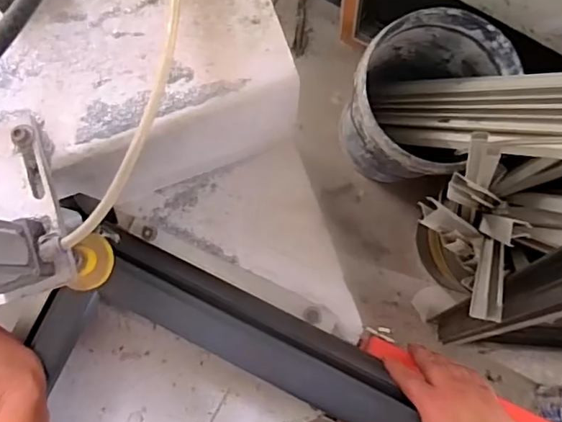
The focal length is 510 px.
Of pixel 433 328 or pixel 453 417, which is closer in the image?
pixel 453 417

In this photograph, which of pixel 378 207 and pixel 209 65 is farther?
pixel 378 207

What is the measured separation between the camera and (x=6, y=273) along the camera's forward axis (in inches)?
13.02

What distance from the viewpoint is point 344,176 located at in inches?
55.01

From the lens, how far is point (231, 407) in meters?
0.568

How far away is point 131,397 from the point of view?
0.570 m

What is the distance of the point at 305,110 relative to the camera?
1389 mm

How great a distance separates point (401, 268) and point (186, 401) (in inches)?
35.40

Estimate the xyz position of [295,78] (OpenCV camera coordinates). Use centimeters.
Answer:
(1.1, -10.7, 41.3)

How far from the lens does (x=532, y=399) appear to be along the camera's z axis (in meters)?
1.312

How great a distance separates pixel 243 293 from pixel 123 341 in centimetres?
15.1

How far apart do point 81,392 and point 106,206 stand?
0.305 metres

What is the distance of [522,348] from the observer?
52.23 inches

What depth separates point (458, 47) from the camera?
3.658 ft

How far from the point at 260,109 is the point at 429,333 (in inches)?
41.41

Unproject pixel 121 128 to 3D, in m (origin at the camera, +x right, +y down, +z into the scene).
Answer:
(-0.129, -0.066, 0.400)

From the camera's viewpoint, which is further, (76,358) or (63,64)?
(76,358)

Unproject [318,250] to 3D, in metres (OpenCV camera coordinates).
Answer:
(0.042, 0.045, 0.592)

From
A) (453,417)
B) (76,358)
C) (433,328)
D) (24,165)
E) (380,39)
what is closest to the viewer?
(24,165)

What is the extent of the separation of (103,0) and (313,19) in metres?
1.084

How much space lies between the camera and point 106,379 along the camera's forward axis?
0.570 m

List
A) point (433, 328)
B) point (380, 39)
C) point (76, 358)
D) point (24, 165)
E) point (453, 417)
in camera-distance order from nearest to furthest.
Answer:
1. point (24, 165)
2. point (453, 417)
3. point (76, 358)
4. point (380, 39)
5. point (433, 328)
